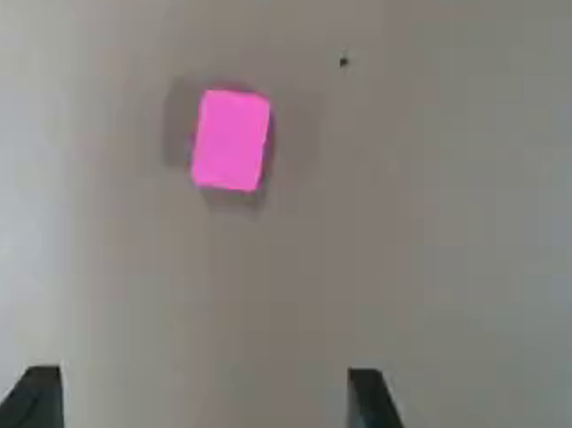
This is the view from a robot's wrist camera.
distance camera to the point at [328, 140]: 24 cm
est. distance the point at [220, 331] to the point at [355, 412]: 13 cm
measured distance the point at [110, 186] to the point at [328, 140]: 8 cm
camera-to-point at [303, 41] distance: 23 cm
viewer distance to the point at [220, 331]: 26 cm
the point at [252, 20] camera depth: 23 cm
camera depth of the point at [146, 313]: 25 cm
